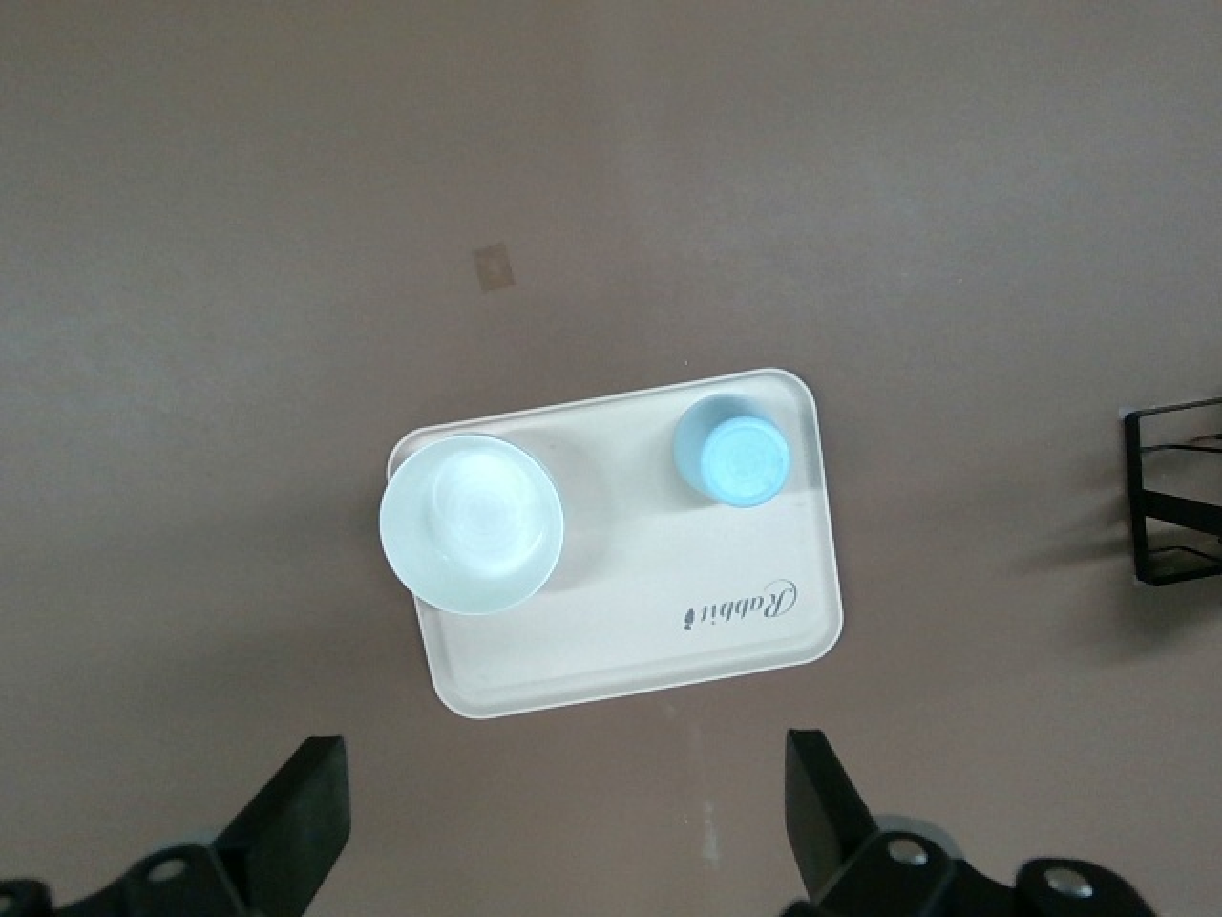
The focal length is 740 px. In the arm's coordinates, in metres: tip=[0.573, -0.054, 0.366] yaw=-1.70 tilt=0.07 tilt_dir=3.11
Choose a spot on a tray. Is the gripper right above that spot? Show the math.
Tray: at (673, 591)
Going straight down, the gripper lands at: (599, 470)
Gap right in the image ≈ 0.052 m
Gap up in the image ≈ -0.092 m
Image right, in the arm's axes = (cos(yaw), sin(yaw)) = (cos(-1.70), sin(-1.70)) = (-0.129, -0.992)
Image up, in the arm's axes = (-sin(yaw), cos(yaw)) = (0.992, -0.129)
Move = gap right × image right + gap up × image up = 0.052 × (-0.129, -0.992) + (-0.092) × (0.992, -0.129) = (-0.098, -0.040) m
Goal = tip + move = (0.573, -0.054) + (-0.098, -0.040) = (0.475, -0.094) m
Length of the move = √((-0.098)² + (-0.040)²) = 0.106 m
Lined up (within 0.02 m)? 0.106 ≥ 0.02, so no
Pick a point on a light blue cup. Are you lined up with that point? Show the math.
Light blue cup: at (732, 453)
Going straight down, the gripper lands at: (599, 470)
Gap right in the image ≈ 0.081 m
Gap up in the image ≈ 0.024 m
Image right, in the arm's axes = (cos(yaw), sin(yaw)) = (cos(-1.70), sin(-1.70)) = (-0.129, -0.992)
Image up, in the arm's axes = (-sin(yaw), cos(yaw)) = (0.992, -0.129)
Move = gap right × image right + gap up × image up = 0.081 × (-0.129, -0.992) + 0.024 × (0.992, -0.129) = (0.013, -0.083) m
Goal = tip + move = (0.573, -0.054) + (0.013, -0.083) = (0.586, -0.137) m
Length of the move = √(0.013² + (-0.083)²) = 0.084 m
Lined up (within 0.02 m)? 0.084 ≥ 0.02, so no
